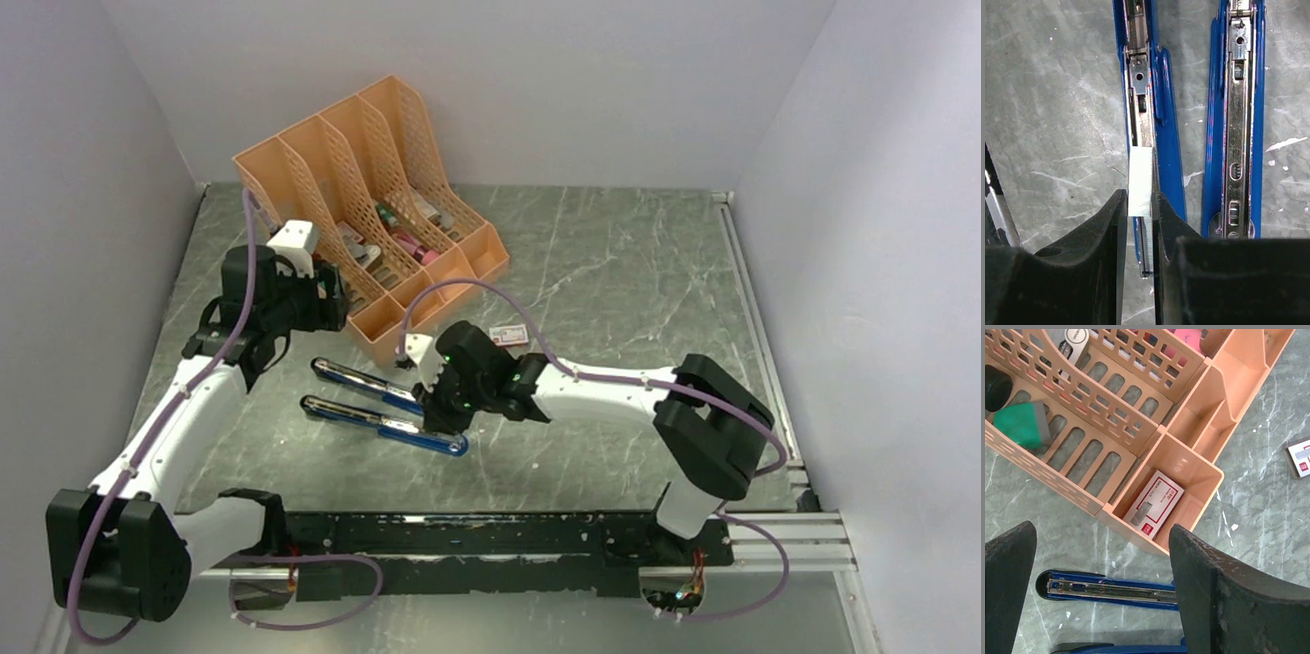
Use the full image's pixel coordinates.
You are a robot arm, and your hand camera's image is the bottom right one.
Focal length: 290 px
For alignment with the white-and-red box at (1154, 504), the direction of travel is right.
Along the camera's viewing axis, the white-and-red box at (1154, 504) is 30.6cm out.
